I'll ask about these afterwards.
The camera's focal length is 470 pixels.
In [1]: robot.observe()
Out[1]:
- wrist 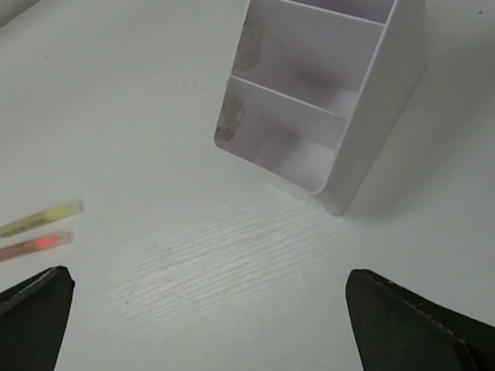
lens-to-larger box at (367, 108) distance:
28.9 centimeters
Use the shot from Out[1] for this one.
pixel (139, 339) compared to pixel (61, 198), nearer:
pixel (139, 339)
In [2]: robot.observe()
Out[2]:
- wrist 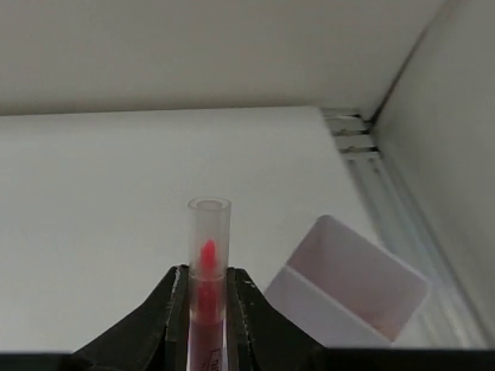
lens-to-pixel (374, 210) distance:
56.6 centimeters
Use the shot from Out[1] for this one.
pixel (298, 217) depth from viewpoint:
37.5 centimeters
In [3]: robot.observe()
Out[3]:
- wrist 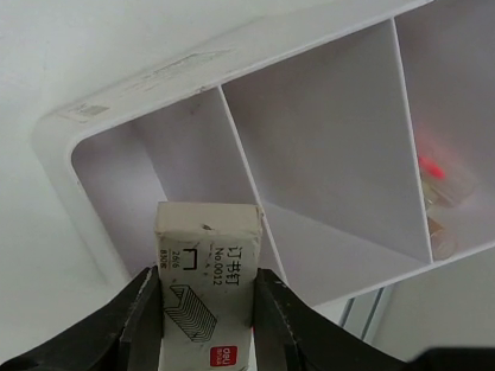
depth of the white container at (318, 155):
20.4 centimeters
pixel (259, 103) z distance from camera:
22.4 centimeters
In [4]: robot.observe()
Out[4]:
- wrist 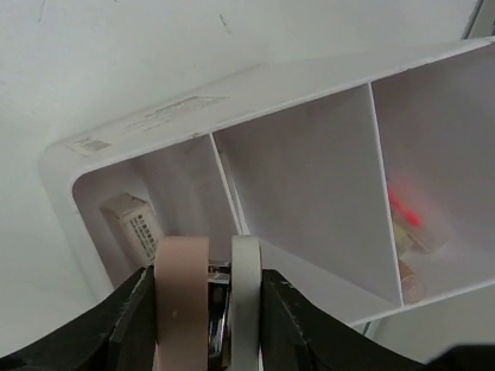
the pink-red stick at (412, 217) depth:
22.2 centimeters
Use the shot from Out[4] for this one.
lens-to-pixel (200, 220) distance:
19.7 centimeters
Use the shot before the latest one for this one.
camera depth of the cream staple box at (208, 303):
13.4 centimeters
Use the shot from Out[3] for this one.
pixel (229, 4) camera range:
23.9 centimeters
